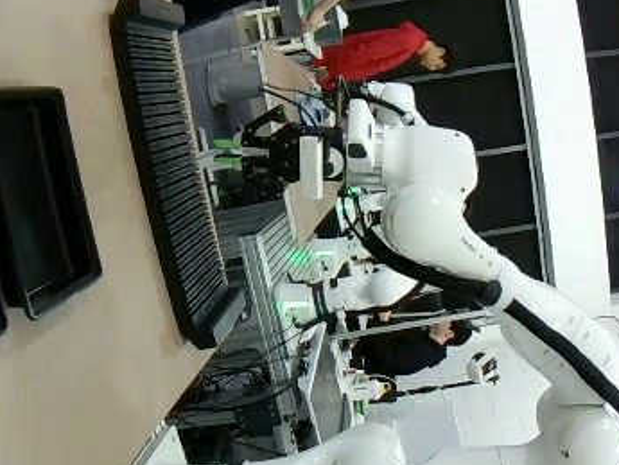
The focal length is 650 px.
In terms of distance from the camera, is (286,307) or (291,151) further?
(286,307)

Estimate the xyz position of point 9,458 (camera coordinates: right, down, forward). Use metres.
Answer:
(-0.241, 0.169, 0.453)

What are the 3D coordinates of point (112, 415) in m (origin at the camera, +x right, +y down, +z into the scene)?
(-0.209, 0.184, 0.636)

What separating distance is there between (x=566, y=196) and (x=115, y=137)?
535.8 centimetres

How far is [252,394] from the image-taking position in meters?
2.24

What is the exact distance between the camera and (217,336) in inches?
36.15

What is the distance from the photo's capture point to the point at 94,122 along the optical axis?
28.24 inches

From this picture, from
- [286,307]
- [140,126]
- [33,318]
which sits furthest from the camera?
[286,307]

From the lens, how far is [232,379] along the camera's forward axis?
234.1 centimetres

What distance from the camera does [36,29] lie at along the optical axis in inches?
23.76

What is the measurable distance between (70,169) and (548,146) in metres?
5.42

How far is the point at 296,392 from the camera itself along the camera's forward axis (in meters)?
1.99

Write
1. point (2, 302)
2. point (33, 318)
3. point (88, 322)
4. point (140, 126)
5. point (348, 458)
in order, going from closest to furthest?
point (2, 302)
point (33, 318)
point (88, 322)
point (140, 126)
point (348, 458)

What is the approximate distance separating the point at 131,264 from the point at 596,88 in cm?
548.9

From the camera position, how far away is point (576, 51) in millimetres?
5267

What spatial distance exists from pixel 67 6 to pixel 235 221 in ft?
4.90

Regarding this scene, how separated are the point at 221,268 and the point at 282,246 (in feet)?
3.51

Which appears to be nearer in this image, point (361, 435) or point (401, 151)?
point (401, 151)

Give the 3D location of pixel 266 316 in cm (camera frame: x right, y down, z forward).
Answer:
(-12.8, 24.5, 189.1)

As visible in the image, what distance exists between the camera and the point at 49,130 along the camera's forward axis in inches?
23.24

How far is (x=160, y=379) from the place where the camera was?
2.556 feet

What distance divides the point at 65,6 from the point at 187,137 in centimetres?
33.6

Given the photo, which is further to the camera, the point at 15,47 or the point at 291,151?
the point at 291,151
